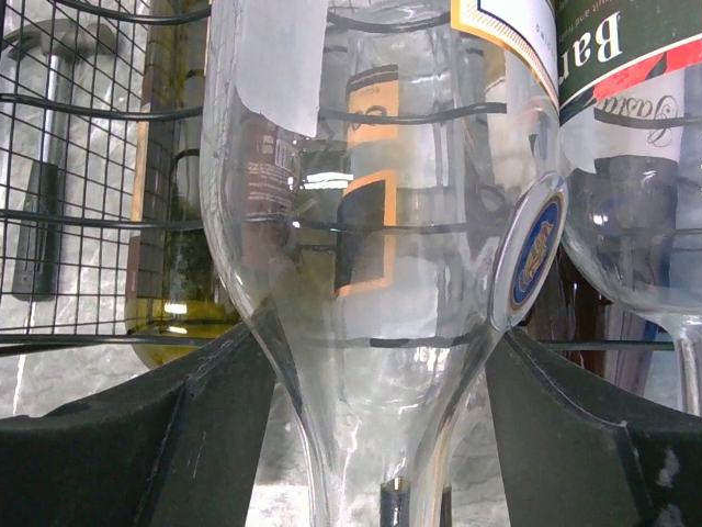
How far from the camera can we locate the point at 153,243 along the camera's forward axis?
0.209m

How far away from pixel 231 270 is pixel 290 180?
0.083 ft

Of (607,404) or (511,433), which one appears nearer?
(607,404)

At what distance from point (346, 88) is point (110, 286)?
0.250m

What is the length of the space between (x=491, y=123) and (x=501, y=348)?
53 mm

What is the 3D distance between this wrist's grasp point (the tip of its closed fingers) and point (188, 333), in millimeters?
98

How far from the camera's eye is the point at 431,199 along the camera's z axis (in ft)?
0.306

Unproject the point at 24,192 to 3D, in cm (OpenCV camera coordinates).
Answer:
(-18.8, -4.1, 29.4)

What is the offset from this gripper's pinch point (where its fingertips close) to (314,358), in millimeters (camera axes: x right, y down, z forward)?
(-17, 2, -45)

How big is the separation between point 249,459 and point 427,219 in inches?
2.91

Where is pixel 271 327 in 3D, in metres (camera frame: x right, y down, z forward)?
(-0.017, 0.014, 0.107)

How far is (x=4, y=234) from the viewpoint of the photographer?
0.290 meters

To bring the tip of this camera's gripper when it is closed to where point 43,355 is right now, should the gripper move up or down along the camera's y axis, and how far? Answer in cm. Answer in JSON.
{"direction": "down", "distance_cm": 3.6}

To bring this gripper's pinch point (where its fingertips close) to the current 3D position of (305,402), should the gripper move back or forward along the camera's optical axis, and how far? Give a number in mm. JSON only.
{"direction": "back", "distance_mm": 41}

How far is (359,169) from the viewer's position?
9.5 centimetres

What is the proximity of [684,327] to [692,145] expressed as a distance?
47 mm

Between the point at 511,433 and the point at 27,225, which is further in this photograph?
the point at 27,225

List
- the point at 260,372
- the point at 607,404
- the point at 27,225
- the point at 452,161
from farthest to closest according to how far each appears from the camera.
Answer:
the point at 27,225, the point at 260,372, the point at 452,161, the point at 607,404

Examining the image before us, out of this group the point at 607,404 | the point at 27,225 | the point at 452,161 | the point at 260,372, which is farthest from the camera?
the point at 27,225

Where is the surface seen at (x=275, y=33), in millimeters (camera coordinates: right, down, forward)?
(-15, -47, 100)

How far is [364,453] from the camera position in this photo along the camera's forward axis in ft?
0.345

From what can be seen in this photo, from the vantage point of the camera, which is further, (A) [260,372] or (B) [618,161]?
(A) [260,372]

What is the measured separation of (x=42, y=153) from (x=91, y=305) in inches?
3.63

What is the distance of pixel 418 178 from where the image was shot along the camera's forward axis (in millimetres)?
93

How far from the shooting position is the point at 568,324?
21.0 cm

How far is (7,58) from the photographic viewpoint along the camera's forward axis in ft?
1.031

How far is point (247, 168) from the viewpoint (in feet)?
0.337
